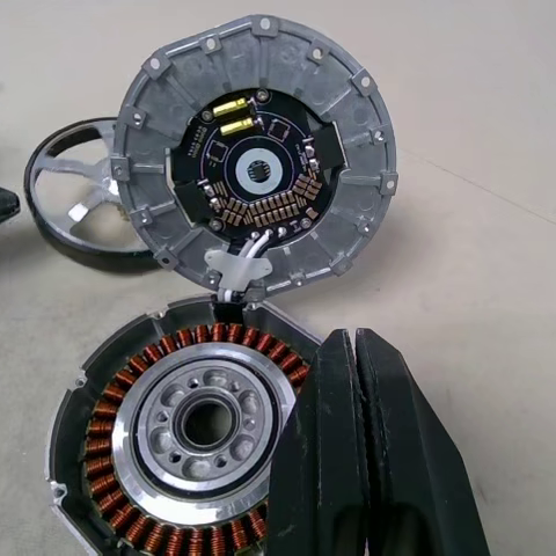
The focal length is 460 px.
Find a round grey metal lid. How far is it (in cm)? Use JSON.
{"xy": [268, 52], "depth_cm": 12.3}
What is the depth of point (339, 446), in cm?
6.6
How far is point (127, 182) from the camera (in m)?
0.134
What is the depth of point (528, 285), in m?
0.190
